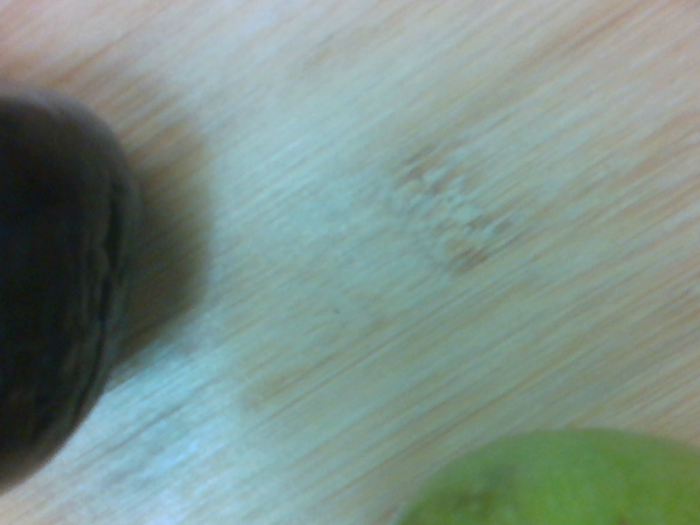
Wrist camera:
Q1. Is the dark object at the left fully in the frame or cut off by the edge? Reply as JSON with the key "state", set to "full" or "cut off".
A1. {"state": "cut off"}

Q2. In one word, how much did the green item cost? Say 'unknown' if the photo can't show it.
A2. Unknown

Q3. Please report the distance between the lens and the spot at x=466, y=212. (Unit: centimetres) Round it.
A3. 16 cm

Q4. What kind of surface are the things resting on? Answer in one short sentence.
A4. They are resting on a light wood-grain surface.

